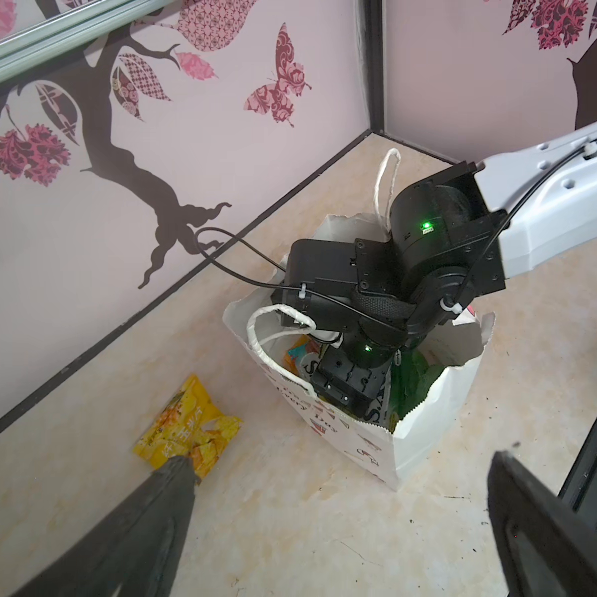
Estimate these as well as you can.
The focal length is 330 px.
Seen from the wrist camera, the white paper bag @ (388, 452) is offset from the fingertips by five centimetres to the right.
In the pointing direction, the distance still to close between the jaws and the white paper bag @ (388, 452) is thirteen centimetres.
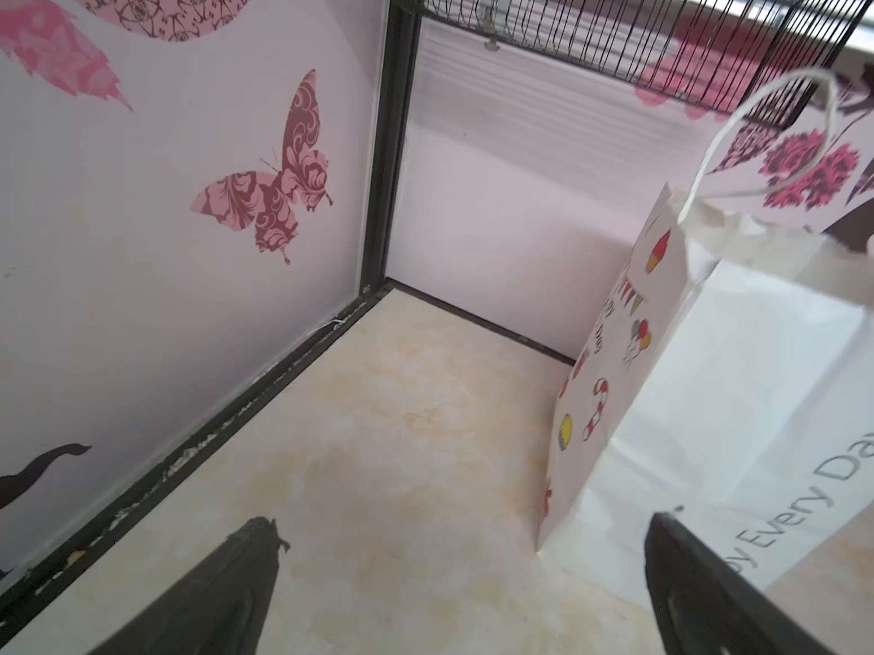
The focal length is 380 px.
Seen from the wrist camera, the white paper bag @ (773, 375) is offset from the fingertips by seventeen centimetres to the right.
In the pointing direction, the distance still to close between the jaws and the white paper bag @ (773, 375) is ten centimetres.
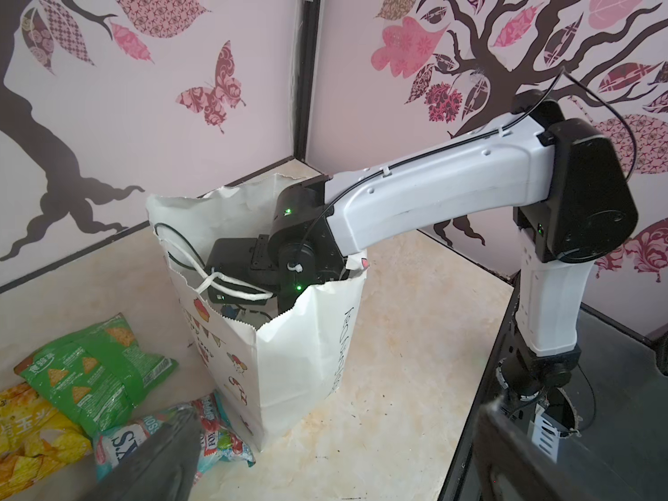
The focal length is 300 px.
Seen from the wrist camera, the green packet @ (92, 371) is offset from the fingertips by thirty-one centimetres to the left.
In the pointing direction, the distance still to close between the jaws and the green packet @ (92, 371) is twenty-three centimetres.
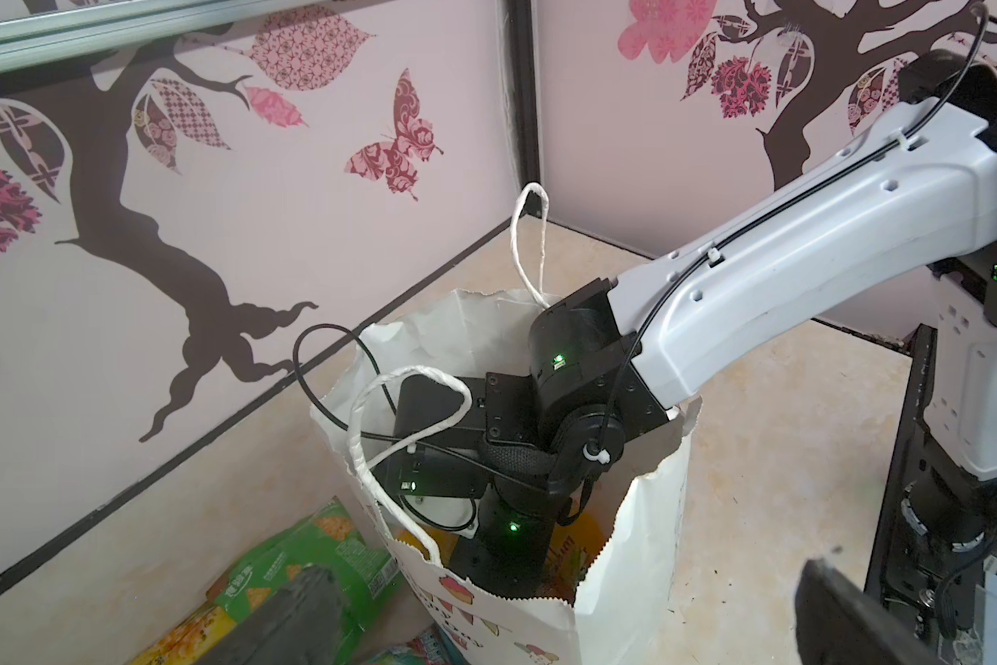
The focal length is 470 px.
Seen from the wrist camera, the green packet @ (321, 541) is offset from the fingertips by twenty-two centimetres to the left.
In the pointing direction, the distance still to close between the jaws and the white paper bag @ (564, 655) is eight centimetres.
